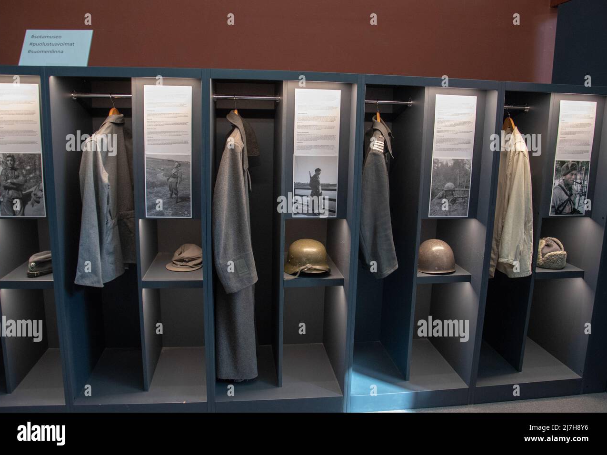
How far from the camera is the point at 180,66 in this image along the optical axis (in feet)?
11.3

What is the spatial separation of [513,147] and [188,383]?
9.52 feet

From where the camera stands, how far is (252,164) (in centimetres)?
345

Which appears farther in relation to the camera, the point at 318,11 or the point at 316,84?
the point at 318,11

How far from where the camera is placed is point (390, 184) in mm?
3491

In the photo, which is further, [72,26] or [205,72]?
[72,26]

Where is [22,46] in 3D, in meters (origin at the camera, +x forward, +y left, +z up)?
(3.08, 2.00, 1.29)

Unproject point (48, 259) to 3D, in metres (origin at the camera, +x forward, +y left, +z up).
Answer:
(3.00, 1.76, -0.22)

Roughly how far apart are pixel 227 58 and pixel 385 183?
1.65 metres

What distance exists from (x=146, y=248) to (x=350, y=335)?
1.55 metres

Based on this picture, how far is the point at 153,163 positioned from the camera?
2758 mm

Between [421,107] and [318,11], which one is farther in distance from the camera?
[318,11]

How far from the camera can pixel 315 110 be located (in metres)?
2.83

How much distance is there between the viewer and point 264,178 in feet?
11.5

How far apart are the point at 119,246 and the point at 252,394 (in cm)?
139

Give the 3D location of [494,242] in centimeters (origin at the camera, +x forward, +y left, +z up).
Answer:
(319, -141, -11)

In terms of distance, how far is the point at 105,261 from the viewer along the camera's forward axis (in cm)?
290

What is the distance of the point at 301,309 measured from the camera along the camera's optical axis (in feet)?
12.4

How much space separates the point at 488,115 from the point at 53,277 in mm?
3149

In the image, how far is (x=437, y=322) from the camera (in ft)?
12.3
